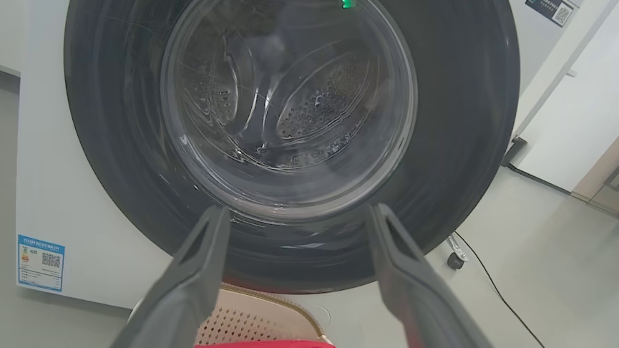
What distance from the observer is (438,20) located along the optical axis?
358 mm

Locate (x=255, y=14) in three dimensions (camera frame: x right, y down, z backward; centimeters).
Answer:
(-6.2, -18.2, -39.2)

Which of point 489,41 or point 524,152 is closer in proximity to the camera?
point 489,41

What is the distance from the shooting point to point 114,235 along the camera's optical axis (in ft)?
1.608

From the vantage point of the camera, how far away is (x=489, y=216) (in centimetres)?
185.3

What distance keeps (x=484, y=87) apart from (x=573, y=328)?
128.1 cm

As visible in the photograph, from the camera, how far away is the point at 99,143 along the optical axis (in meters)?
0.392

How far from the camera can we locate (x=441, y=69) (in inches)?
15.08

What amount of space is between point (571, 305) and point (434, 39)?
1.474m

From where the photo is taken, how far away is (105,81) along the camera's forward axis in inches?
14.22

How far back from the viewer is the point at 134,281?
0.537m

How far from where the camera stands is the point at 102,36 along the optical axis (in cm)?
33.7

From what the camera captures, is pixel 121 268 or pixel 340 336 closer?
pixel 121 268

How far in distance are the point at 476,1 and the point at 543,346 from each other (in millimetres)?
1115

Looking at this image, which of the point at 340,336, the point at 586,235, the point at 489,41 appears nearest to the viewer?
the point at 489,41

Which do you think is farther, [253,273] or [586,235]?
[586,235]

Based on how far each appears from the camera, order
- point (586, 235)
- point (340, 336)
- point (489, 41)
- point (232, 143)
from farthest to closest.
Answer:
1. point (586, 235)
2. point (340, 336)
3. point (232, 143)
4. point (489, 41)

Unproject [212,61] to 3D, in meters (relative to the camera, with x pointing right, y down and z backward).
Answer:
(-0.118, -0.135, -0.416)

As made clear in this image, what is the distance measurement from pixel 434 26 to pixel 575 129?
3742mm

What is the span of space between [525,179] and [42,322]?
3.640 metres

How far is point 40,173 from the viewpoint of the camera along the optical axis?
429mm

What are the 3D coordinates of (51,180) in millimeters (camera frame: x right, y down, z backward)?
(-332, 9, -435)

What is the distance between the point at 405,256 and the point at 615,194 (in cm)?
465.4
